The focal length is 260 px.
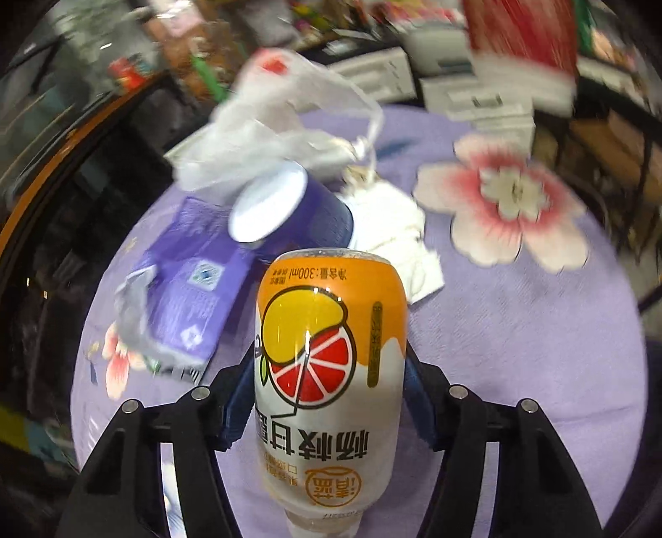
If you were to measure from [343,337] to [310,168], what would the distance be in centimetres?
13.0

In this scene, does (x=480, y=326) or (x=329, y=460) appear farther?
(x=480, y=326)

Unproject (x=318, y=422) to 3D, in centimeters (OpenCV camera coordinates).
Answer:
(-0.4, 4.8, 7.0)

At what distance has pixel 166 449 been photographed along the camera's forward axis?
0.15m

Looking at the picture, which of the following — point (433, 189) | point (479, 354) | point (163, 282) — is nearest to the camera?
point (479, 354)

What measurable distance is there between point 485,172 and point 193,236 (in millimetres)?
248

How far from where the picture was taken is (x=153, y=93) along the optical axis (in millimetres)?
753

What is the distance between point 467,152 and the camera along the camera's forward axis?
20.0 centimetres

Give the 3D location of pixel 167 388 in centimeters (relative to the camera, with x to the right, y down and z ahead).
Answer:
(-14.6, 10.6, 17.8)

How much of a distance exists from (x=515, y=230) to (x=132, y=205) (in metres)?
1.65

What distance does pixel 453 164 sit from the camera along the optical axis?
0.20m

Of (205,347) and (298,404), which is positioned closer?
(298,404)

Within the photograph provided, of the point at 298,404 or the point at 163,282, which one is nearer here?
the point at 298,404

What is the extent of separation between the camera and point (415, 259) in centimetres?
15.7

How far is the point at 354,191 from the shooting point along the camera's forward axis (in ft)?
0.63

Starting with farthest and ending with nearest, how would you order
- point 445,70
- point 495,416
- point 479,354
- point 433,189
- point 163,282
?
point 445,70 > point 433,189 > point 163,282 > point 479,354 > point 495,416

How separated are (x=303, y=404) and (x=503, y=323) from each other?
0.390 ft

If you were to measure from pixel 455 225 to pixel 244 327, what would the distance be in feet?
0.56

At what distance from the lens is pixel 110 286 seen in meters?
0.33

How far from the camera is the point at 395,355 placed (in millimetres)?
83

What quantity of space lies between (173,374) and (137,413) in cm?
15.7

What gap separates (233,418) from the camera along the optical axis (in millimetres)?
69

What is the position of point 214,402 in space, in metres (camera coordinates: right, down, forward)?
(-0.038, 0.043, 0.069)
